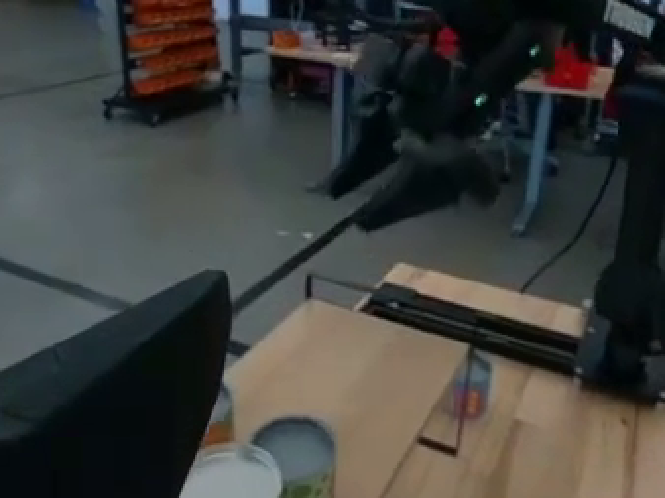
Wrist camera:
Looking at the gripper, is the can @ (300, 439) off to its left or its right?
A: left B: right
=> A: left
tcp to the can @ (300, 439) along the approach axis, how far
A: 84.6 centimeters B: 48.3 centimeters C: 27.6 centimeters D: 148.3 centimeters
=> C: 27.6 centimeters
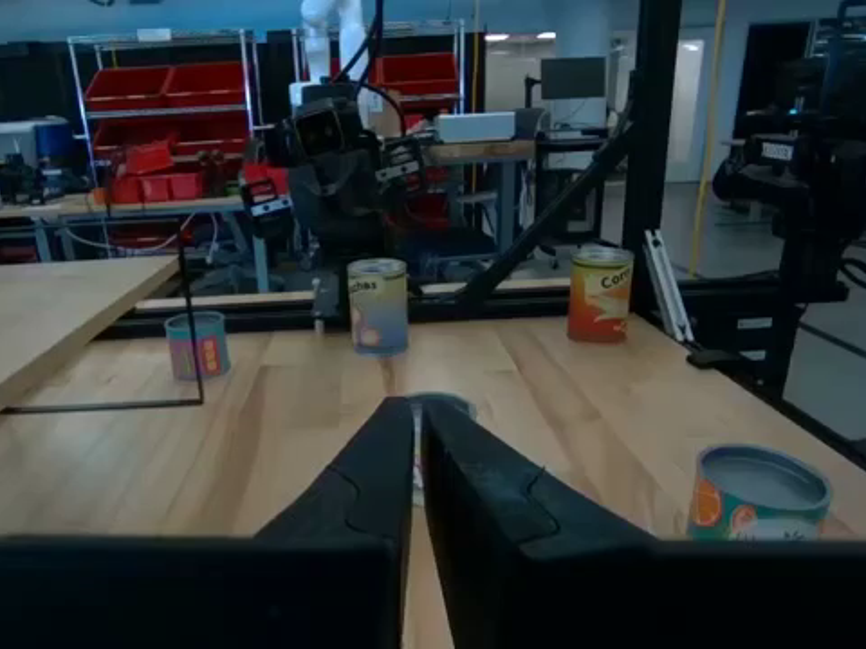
Looking at the gripper, is the can @ (762, 494) off to its left or its right?
A: right B: left
=> A: right
tcp to the can @ (762, 494) along the approach axis, how far
A: 33.8 centimeters B: 4.2 centimeters C: 16.9 centimeters D: 8.5 centimeters
=> C: 16.9 centimeters
